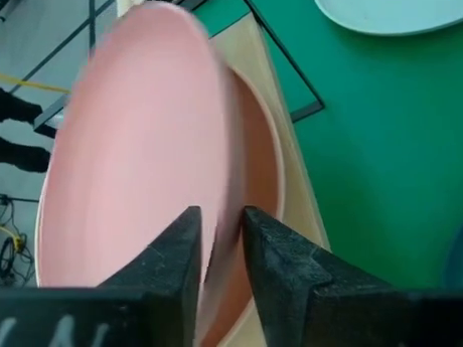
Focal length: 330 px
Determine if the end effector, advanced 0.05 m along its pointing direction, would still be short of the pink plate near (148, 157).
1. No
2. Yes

2

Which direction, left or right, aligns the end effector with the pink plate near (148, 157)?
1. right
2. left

2

